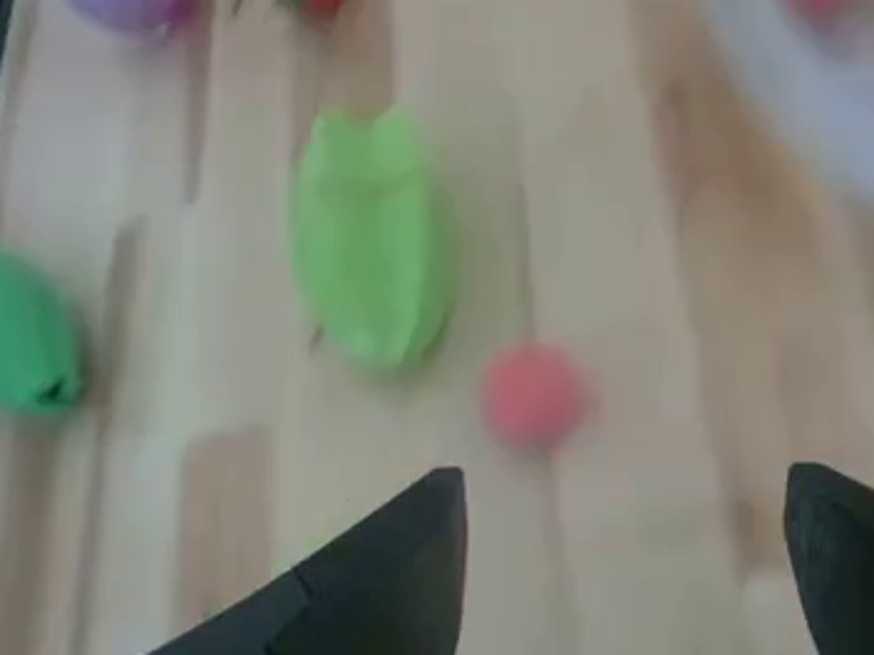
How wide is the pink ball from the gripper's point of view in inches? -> 1.1
